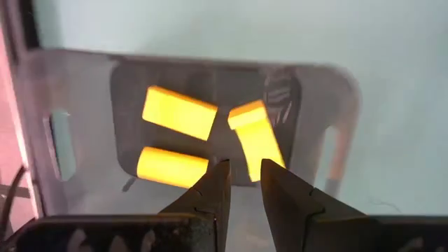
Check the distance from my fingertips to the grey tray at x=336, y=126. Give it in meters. The grey tray at x=336, y=126 is 0.137m away.
